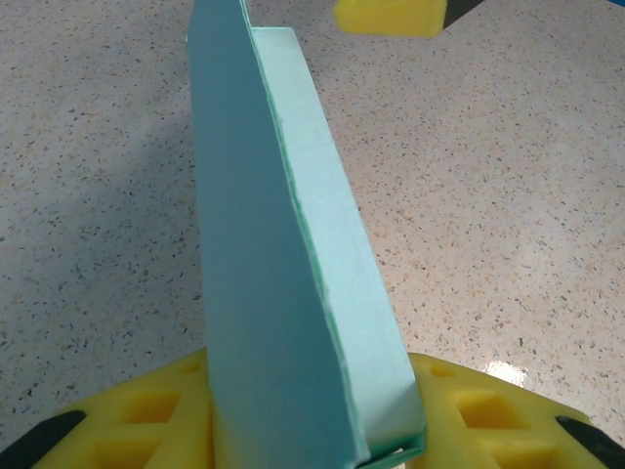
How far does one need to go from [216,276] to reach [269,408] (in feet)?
0.100

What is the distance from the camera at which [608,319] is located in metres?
0.243

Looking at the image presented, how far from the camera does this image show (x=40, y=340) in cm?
20.2

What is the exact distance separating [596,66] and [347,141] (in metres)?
0.295

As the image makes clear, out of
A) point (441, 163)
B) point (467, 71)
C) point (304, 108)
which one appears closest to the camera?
point (304, 108)

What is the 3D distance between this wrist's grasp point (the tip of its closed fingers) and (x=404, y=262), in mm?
168

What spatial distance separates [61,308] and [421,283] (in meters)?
0.213

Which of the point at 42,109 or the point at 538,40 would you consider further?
the point at 538,40

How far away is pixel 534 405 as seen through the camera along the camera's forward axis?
63 mm

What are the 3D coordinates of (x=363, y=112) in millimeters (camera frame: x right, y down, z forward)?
(43, -101, 315)

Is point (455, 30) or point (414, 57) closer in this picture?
point (414, 57)

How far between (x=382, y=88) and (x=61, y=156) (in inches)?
10.15

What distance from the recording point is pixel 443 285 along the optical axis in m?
0.243

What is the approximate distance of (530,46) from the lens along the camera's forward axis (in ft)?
1.289

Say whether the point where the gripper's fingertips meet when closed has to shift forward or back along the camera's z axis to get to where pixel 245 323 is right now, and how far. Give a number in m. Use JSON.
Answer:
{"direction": "back", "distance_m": 0.021}

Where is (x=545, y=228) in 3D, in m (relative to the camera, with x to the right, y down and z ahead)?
(0.170, -0.004, 0.275)

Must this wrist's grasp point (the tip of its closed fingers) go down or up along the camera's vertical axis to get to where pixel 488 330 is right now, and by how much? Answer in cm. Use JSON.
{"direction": "down", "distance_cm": 2.5}

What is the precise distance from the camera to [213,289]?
8.1 centimetres

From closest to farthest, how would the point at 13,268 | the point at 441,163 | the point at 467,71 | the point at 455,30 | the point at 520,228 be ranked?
the point at 13,268, the point at 520,228, the point at 441,163, the point at 467,71, the point at 455,30

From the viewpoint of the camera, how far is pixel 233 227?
83 millimetres

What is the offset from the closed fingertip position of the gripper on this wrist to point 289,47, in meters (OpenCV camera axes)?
(-0.010, -0.102, 0.044)

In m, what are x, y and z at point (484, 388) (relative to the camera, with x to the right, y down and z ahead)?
(0.031, 0.028, 0.069)

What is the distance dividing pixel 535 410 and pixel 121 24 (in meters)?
0.408

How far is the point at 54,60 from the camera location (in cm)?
30.7

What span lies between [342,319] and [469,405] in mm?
27

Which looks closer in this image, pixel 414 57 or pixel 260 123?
pixel 260 123

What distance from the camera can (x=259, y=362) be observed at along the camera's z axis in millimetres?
67
